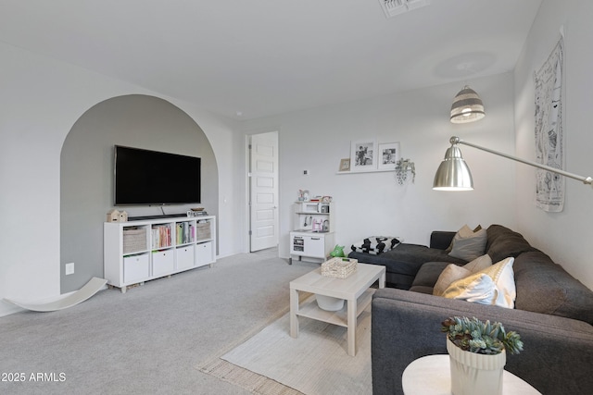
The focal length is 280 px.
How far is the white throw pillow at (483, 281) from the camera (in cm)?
125.5
